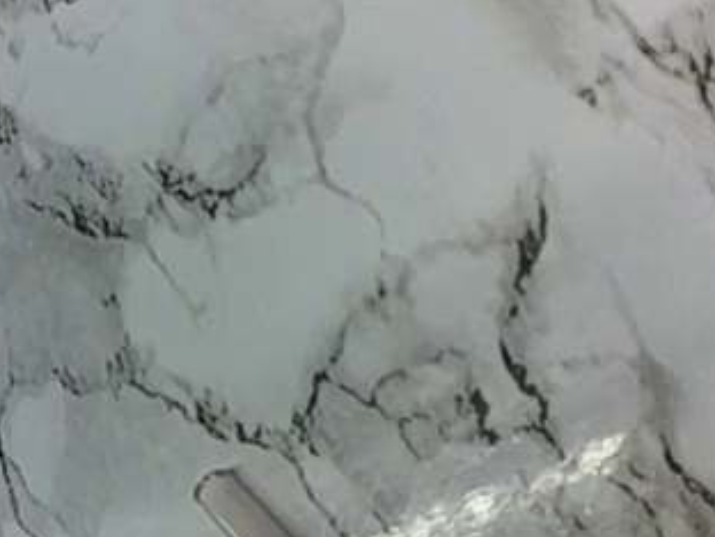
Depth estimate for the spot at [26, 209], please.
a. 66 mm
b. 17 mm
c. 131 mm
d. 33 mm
c
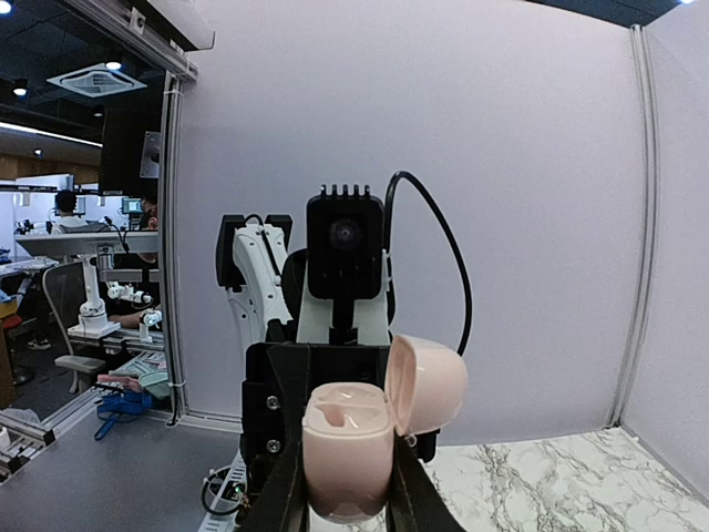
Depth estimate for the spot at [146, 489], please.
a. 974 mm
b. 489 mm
b
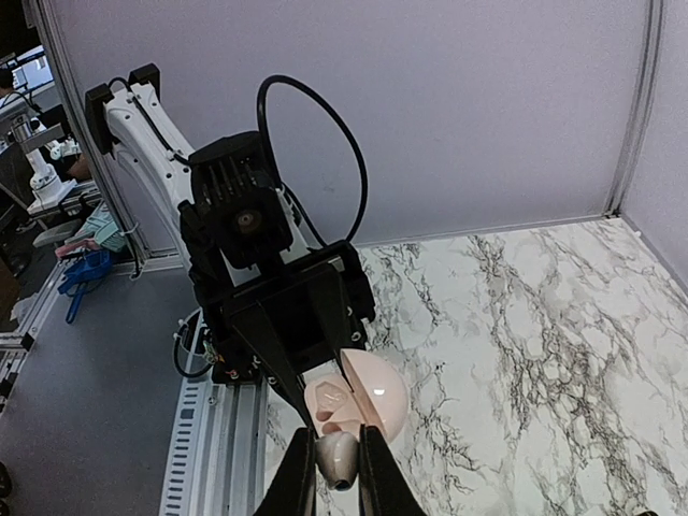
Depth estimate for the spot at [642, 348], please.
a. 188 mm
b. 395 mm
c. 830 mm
b
